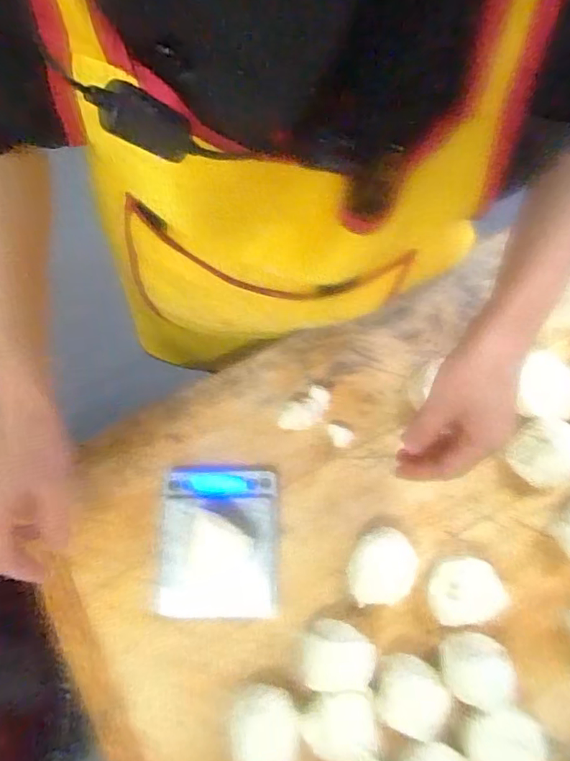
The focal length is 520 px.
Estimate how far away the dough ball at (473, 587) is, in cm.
45.2
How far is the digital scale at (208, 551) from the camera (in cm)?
47.4
